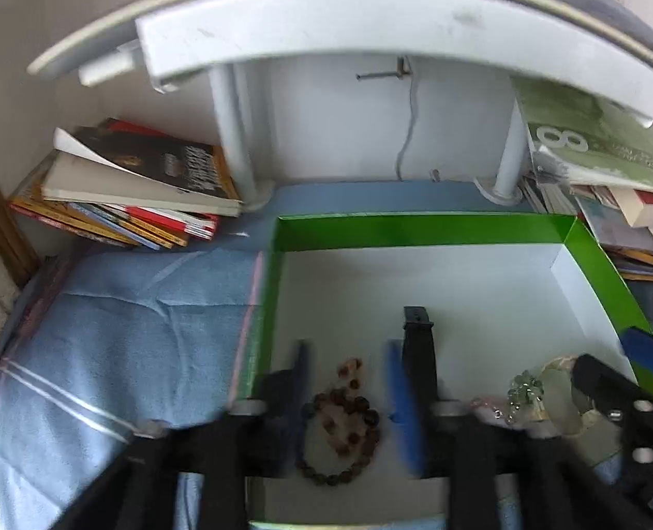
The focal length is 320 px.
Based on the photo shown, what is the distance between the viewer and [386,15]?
0.08 metres

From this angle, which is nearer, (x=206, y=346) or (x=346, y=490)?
(x=346, y=490)

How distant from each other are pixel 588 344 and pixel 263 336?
27.6cm

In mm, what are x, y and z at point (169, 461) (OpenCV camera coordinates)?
(-43, 52, 66)

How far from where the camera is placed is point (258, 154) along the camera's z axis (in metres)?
0.42

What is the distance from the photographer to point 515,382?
19.5cm

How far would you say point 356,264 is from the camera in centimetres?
26.5

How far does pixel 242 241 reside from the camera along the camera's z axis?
33.4cm

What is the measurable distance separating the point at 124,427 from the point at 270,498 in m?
0.13

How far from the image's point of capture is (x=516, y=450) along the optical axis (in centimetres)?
6.4

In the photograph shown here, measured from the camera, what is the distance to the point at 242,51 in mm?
92

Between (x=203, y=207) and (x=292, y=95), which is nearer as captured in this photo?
(x=203, y=207)

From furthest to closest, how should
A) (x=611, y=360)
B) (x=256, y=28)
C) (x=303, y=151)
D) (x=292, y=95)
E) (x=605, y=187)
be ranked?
(x=303, y=151), (x=292, y=95), (x=605, y=187), (x=611, y=360), (x=256, y=28)

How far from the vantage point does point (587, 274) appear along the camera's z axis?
8.52 inches

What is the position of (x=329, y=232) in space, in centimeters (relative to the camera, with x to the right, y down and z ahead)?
(0.3, -2.5, 24.4)

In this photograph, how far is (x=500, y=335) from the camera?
0.23 m

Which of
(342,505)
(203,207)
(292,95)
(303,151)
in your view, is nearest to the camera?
(342,505)

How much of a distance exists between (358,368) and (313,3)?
21.7 centimetres

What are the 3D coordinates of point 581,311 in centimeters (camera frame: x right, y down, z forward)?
(23.7, 4.3, 22.4)

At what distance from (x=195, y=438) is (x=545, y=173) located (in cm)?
23.6

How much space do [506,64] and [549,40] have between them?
0.02 m

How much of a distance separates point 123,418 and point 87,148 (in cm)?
23.0

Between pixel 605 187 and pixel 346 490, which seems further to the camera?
pixel 605 187
